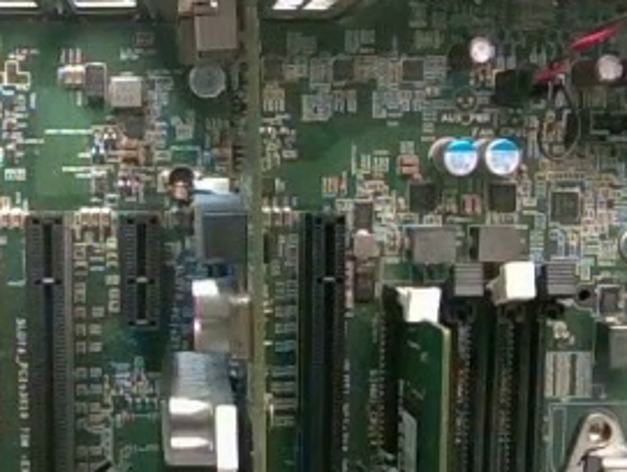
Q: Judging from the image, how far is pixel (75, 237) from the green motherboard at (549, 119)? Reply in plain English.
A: The distance separating pixel (75, 237) and the green motherboard at (549, 119) is roughly 0.112 m.
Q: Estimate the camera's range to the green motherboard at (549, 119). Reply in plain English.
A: The distance between the camera and the green motherboard at (549, 119) comes out to 0.217 m.
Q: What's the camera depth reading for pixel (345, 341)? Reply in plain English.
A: The distance between the camera and pixel (345, 341) comes out to 0.212 m.
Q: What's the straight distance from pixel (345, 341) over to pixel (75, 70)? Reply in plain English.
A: Going straight from pixel (345, 341) to pixel (75, 70) covers 0.087 m.
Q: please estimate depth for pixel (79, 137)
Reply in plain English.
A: Seen from the camera, pixel (79, 137) lies at a depth of 0.200 m.
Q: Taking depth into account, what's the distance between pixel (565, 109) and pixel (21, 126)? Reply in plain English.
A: The actual distance between pixel (565, 109) and pixel (21, 126) is close to 0.124 m.
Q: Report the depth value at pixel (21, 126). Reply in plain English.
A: Looking through the camera, pixel (21, 126) is about 0.198 m away.
